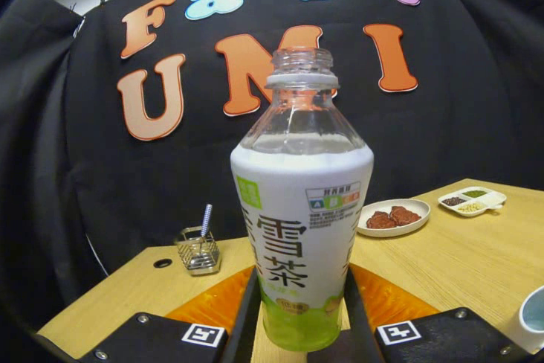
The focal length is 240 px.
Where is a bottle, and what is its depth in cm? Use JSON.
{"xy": [300, 157], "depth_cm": 8.0}
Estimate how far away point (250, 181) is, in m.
0.085
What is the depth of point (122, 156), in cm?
65.6
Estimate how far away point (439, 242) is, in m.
0.381
